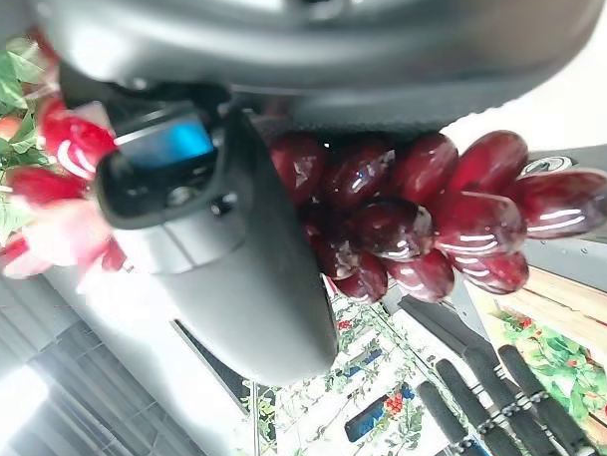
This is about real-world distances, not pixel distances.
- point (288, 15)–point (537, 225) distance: 0.100 m
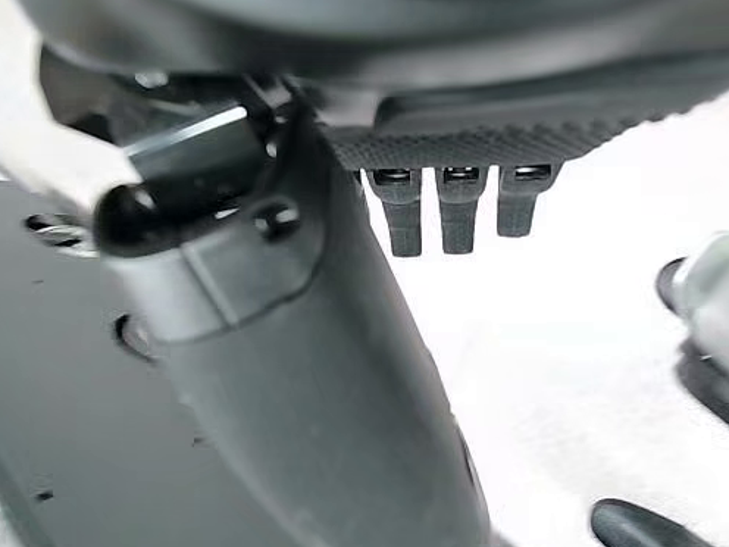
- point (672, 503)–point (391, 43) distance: 0.589 m
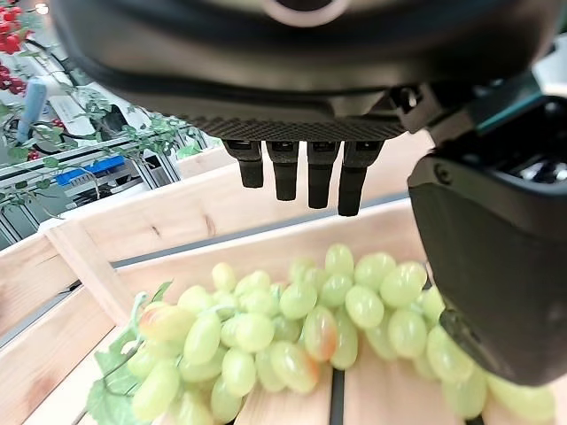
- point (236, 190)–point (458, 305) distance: 0.205 m
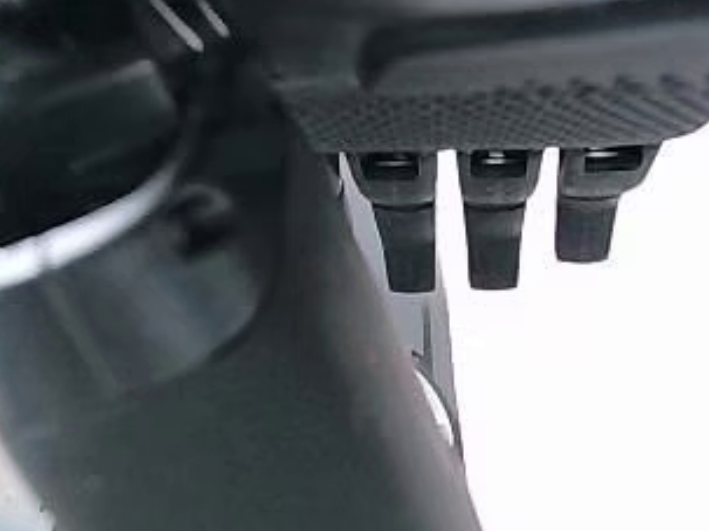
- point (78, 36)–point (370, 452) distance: 0.040 m
